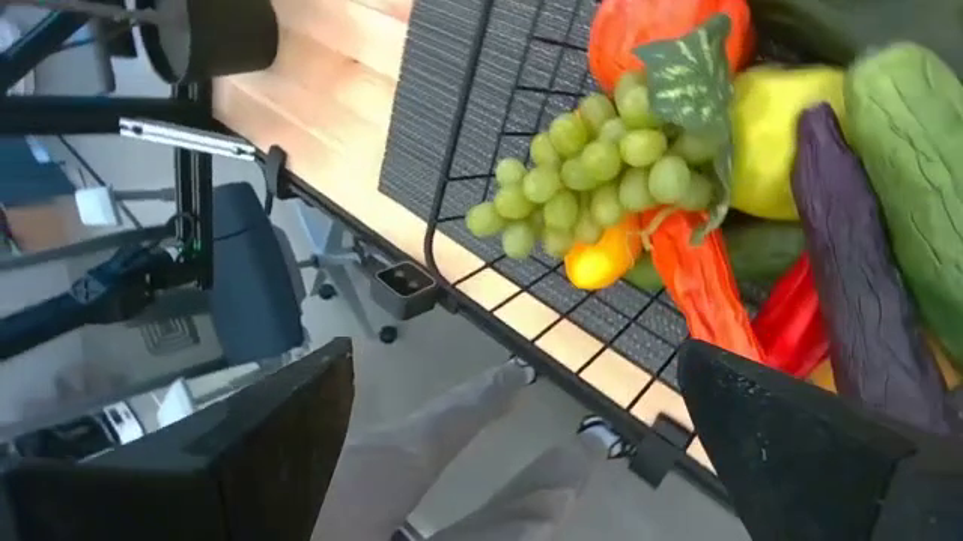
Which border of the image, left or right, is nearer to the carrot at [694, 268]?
right
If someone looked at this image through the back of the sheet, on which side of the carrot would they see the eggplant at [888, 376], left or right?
left
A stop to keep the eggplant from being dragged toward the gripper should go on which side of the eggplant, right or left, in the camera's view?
left
